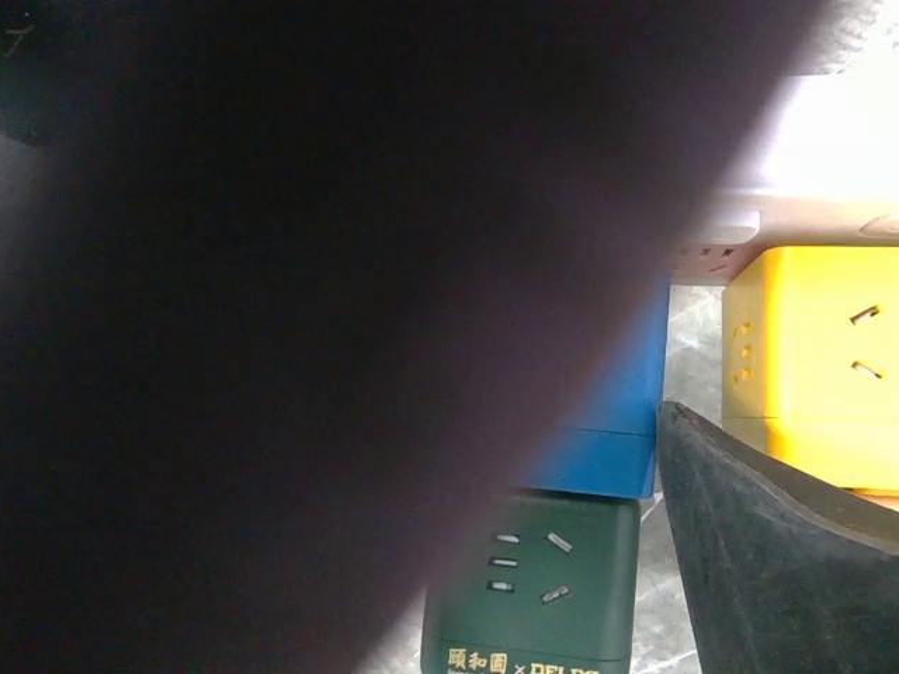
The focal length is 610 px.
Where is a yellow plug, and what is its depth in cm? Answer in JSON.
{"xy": [875, 333], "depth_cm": 14.0}
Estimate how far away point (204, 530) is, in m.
0.10
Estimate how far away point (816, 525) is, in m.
0.07
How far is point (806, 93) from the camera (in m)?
0.14
